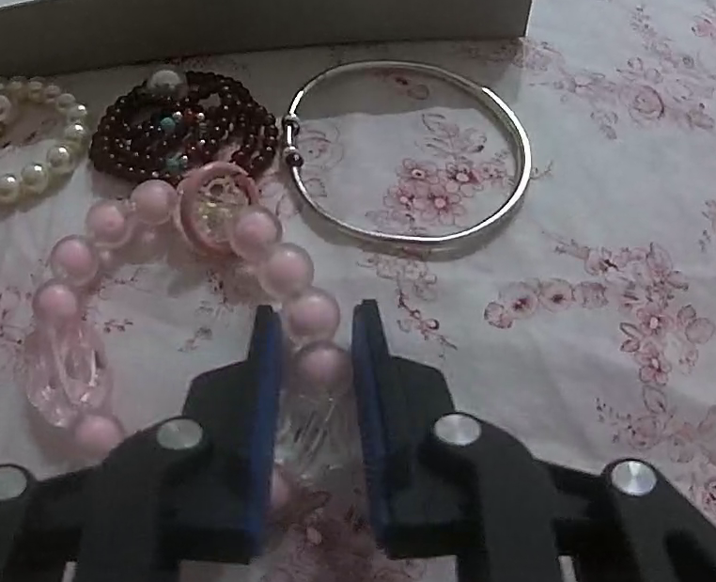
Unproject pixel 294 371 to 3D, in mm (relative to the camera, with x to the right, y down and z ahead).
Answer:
(-14, 18, 126)

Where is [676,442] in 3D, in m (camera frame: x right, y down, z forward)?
(0.074, 0.038, 0.117)

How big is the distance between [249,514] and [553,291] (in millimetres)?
97

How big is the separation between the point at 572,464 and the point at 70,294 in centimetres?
12.5

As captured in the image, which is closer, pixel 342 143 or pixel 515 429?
pixel 515 429

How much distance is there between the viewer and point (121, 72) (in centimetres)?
17.8

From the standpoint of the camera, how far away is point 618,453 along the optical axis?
0.386ft

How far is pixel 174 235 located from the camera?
0.147 m

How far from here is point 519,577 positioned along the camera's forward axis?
56mm

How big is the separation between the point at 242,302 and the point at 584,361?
8.3cm

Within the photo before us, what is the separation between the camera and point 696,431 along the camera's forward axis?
11.8 centimetres

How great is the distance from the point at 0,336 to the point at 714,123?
9.06 inches

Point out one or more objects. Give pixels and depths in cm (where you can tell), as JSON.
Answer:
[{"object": "thin silver bangle", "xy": [414, 158]}, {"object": "white pearl bracelet", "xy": [1, 167]}, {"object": "dark red bead strand", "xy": [184, 130]}, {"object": "empty grey tray", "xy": [170, 12], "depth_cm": 16.1}, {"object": "pink bead bracelet", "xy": [153, 218]}]

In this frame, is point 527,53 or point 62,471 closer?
point 62,471

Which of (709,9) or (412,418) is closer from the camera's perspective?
(412,418)

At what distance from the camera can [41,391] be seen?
12.1 cm

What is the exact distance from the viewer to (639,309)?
135 millimetres

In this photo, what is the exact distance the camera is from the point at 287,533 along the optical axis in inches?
4.40
